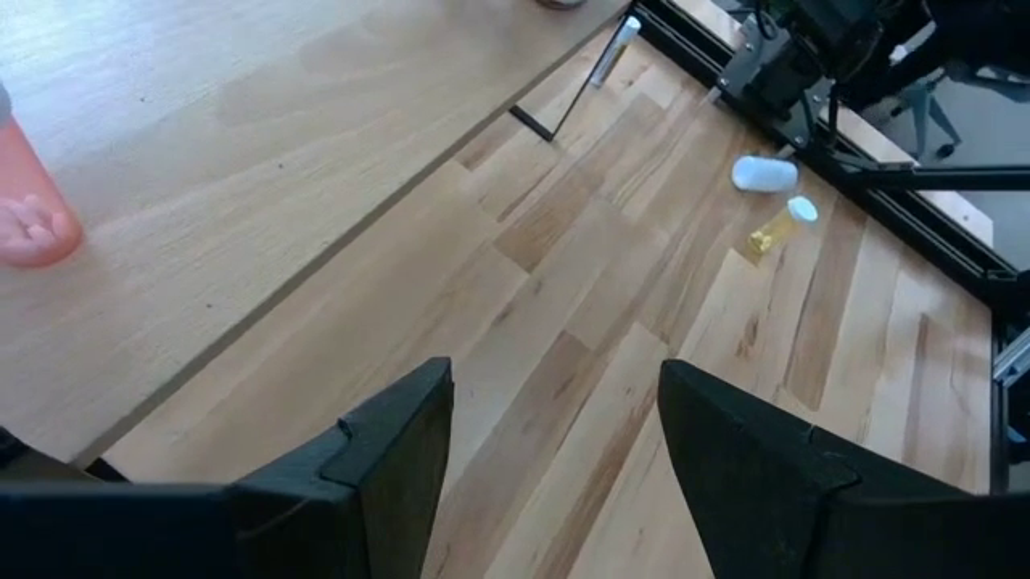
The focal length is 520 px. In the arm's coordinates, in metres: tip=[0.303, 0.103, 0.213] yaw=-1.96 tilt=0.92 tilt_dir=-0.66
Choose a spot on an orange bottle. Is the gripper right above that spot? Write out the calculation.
Orange bottle: pixel (41, 230)
Where the gripper would land: (402, 517)
Offset right in the picture: about -0.136 m
Offset up in the picture: about 0.053 m
Picture right, in the arm's axes = (cos(yaw), sin(yaw)) = (cos(-1.96), sin(-1.96)) = (-0.379, -0.925)
Picture up, in the arm's axes = (-sin(yaw), cos(yaw)) = (0.925, -0.379)
Move = offset right * picture right + offset up * picture up = -0.136 * (-0.379, -0.925) + 0.053 * (0.925, -0.379) = (0.101, 0.106) m
New position = tip + move = (0.303, 0.103) + (0.101, 0.106) = (0.404, 0.209) m
Distance to move = sqrt(0.101^2 + 0.106^2) = 0.146 m
Lined up (within 0.02 m)? 0.146 >= 0.02, so no
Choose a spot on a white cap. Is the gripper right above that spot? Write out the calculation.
White cap: pixel (802, 209)
Where the gripper would land: (402, 517)
Offset right in the picture: about 0.319 m
Offset up in the picture: about 0.261 m
Picture right, in the arm's axes = (cos(yaw), sin(yaw)) = (cos(-1.96), sin(-1.96)) = (-0.379, -0.925)
Picture up, in the arm's axes = (-sin(yaw), cos(yaw)) = (0.925, -0.379)
Move = offset right * picture right + offset up * picture up = 0.319 * (-0.379, -0.925) + 0.261 * (0.925, -0.379) = (0.121, -0.394) m
New position = tip + move = (0.303, 0.103) + (0.121, -0.394) = (0.424, -0.291) m
Distance to move = sqrt(0.121^2 + (-0.394)^2) = 0.412 m
Lined up (within 0.02 m)? 0.412 >= 0.02, so no
